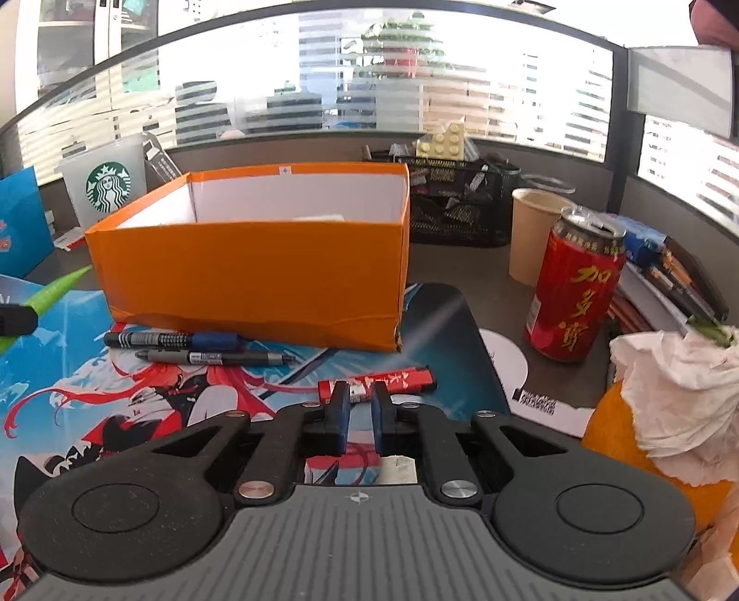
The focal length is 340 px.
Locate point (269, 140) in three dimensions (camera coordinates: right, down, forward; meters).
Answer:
(-0.136, -0.260, 0.484)

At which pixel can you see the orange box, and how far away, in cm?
(249, 272), 23.6 cm

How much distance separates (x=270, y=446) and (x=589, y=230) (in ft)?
0.749

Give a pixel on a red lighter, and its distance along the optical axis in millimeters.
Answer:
[408,381], 226 millimeters

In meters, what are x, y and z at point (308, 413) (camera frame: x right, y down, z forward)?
(-0.014, 0.031, 0.095)

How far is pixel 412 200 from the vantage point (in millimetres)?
423

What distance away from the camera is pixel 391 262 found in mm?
220

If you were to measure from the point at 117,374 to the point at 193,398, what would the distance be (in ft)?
0.289

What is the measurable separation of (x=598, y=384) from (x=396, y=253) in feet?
0.644

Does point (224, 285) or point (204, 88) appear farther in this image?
point (204, 88)

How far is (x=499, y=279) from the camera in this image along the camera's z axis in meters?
0.361

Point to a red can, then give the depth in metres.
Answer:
[575, 287], 0.210 metres

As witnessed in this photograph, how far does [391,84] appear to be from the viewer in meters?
0.426

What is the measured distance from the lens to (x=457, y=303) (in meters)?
0.319

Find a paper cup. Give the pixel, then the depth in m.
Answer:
(530,235), 0.319 m

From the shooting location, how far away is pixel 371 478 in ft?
0.581

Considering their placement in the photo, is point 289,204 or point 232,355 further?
point 289,204

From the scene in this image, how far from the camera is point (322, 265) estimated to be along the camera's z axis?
227 millimetres

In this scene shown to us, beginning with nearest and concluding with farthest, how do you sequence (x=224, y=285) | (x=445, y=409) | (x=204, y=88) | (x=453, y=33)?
1. (x=445, y=409)
2. (x=224, y=285)
3. (x=453, y=33)
4. (x=204, y=88)

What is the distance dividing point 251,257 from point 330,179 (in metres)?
0.197

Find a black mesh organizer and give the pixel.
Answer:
(463, 204)

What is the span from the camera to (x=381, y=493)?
5.6cm
